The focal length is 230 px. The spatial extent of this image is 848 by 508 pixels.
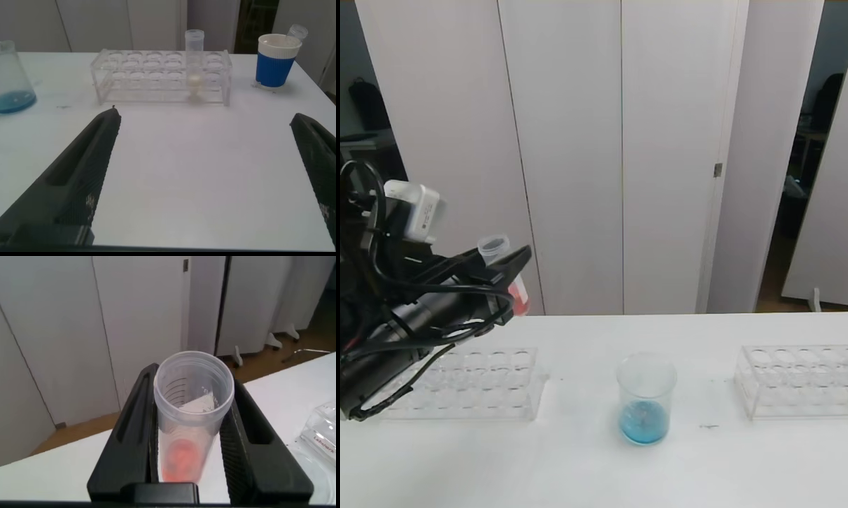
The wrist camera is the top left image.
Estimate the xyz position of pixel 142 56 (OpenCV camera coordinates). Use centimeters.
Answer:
(-4.6, -13.0, 43.0)

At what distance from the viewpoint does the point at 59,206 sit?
7.0 centimetres

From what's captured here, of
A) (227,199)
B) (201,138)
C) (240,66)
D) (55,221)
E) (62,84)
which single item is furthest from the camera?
(240,66)

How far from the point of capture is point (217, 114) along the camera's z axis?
38.6cm

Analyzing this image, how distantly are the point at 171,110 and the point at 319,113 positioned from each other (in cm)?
26.0

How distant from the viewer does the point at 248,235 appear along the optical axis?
0.23m

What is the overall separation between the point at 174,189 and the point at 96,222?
0.300 feet

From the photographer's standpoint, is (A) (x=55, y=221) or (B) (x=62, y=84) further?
(B) (x=62, y=84)

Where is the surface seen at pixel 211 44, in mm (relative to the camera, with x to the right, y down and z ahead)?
(239, -448, 1237)

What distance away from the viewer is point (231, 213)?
0.25 metres

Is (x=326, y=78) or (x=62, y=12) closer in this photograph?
(x=62, y=12)

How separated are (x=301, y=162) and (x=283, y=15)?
1.40 m

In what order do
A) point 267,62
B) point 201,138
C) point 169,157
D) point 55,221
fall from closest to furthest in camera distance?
1. point 55,221
2. point 169,157
3. point 201,138
4. point 267,62

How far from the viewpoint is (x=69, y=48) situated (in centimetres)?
148.2

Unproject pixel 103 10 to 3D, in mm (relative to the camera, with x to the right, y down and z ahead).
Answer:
(-356, -639, 1295)

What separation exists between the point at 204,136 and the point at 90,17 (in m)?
1.27

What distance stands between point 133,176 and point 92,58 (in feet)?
1.36

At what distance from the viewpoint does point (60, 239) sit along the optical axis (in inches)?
2.40

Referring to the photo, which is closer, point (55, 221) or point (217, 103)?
point (55, 221)

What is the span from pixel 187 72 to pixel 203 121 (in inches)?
3.45

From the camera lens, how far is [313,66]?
146.0 cm

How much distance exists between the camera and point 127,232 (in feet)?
0.78

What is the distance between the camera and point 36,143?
0.35 meters
